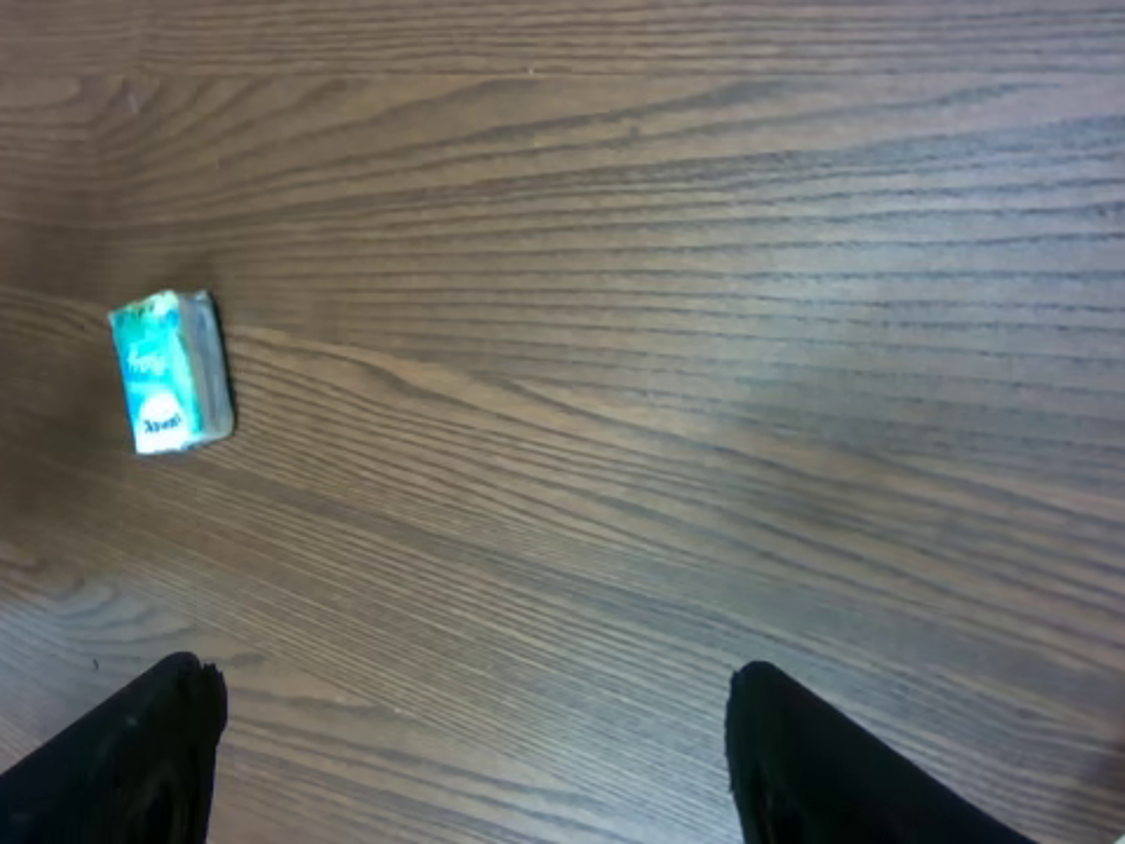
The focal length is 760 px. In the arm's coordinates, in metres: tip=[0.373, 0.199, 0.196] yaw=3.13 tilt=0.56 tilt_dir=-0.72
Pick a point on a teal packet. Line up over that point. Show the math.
Teal packet: pixel (165, 331)
Spot straight below the gripper: (730, 477)
Error right in the picture ≈ -0.259 m
Error up in the picture ≈ 0.054 m
Picture right, in the arm's axes = (cos(yaw), sin(yaw)) = (cos(3.13), sin(3.13)) = (-1.000, 0.012)
Picture up, in the arm's axes = (-sin(yaw), cos(yaw)) = (-0.012, -1.000)
Move = error right × picture right + error up × picture up = -0.259 × (-1.000, 0.012) + 0.054 × (-0.012, -1.000) = (0.258, -0.057) m
Target = tip + move = (0.373, 0.199) + (0.258, -0.057) = (0.631, 0.142) m
Distance to move = √(0.258² + (-0.057)²) = 0.264 m
Lined up to begin with (within 0.02 m)? 0.264 ≥ 0.02, so no
